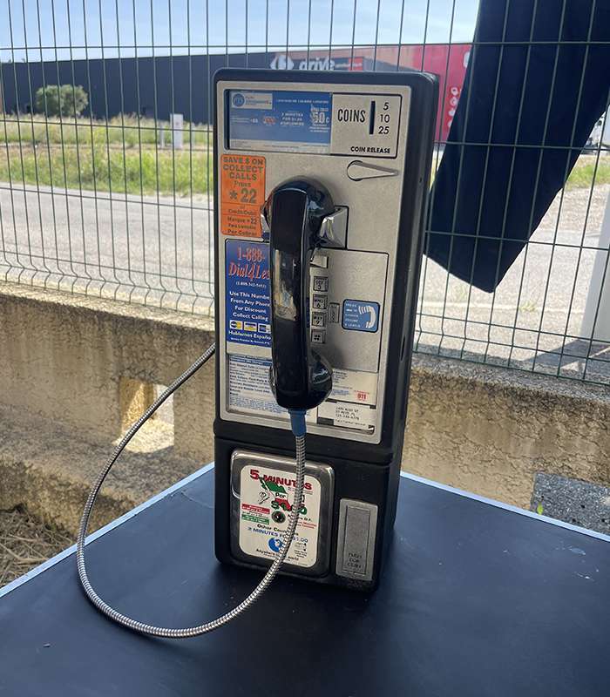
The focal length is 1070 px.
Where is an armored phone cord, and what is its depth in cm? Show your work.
Pixel: (270, 571)
Edges: (124, 624), (291, 412)
Span in pixels = √((291 − 124)² + (624 − 412)²) = 270 px
Physical span ≈ 27.5 cm
Depth = focal length × physical span / span in pixels = 1070 × 27.5 / 270 = 109.0 cm
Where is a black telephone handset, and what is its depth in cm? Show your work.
Pixel: (294, 292)
Edges: (294, 180), (295, 409)
Span in pixels = √((295 − 294)² + (409 − 180)²) = 229 px
Physical span ≈ 21.9 cm
Depth = focal length × physical span / span in pixels = 1070 × 21.9 / 229 = 102.3 cm
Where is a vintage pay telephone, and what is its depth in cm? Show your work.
Pixel: (313, 317)
Edges: (243, 609), (335, 73)
Span in pixels = √((335 − 243)² + (609 − 73)²) = 544 px
Physical span ≈ 54.8 cm
Depth = focal length × physical span / span in pixels = 1070 × 54.8 / 544 = 107.8 cm
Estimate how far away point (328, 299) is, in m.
1.084
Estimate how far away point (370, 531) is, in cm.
113.6
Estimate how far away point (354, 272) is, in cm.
107.0
